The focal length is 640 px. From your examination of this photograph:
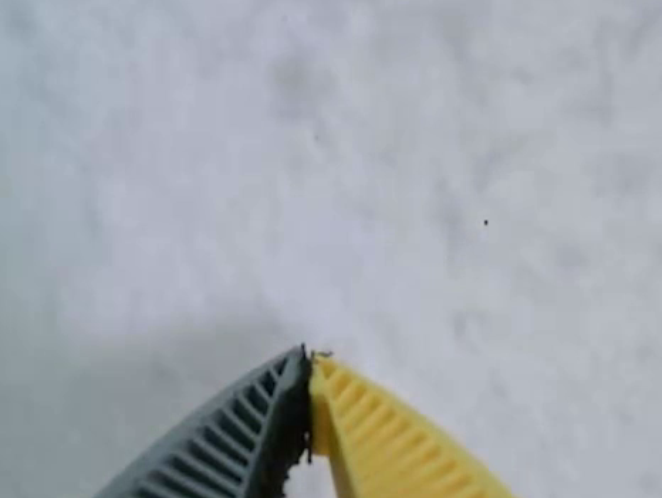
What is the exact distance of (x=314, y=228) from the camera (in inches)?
5.50

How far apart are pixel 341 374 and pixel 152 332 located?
4.4 centimetres

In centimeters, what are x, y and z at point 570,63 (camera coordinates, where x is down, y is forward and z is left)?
(-4.1, 14.3, -5.3)

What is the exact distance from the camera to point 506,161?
14.1 cm

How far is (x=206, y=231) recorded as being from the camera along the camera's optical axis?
140mm

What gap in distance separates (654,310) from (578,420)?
28mm

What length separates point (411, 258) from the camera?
13.9cm

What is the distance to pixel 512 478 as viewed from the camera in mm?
133

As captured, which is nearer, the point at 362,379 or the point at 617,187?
the point at 362,379

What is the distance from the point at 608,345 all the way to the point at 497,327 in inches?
0.93

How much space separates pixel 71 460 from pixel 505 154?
113 millimetres

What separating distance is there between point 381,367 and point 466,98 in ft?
0.203

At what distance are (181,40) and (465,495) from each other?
11.1 centimetres

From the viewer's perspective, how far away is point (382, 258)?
5.46 inches

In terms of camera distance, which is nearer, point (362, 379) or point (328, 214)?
point (362, 379)

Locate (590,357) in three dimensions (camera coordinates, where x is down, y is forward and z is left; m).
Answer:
(0.023, 0.135, -0.055)

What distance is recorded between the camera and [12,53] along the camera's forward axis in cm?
14.5

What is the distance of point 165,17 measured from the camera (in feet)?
0.478

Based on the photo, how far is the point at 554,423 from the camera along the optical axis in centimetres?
13.4

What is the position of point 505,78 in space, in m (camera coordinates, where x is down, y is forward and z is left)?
(-0.038, 0.143, -0.039)
